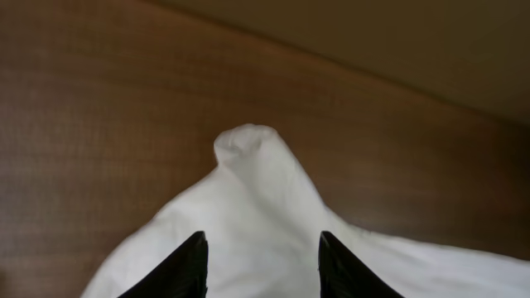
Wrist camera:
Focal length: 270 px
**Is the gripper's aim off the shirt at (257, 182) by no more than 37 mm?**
No

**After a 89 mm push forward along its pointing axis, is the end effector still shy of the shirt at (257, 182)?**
Yes

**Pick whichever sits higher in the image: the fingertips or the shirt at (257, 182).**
The shirt at (257, 182)

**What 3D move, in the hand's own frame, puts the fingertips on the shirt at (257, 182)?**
Left 8 mm, down 74 mm, forward 154 mm

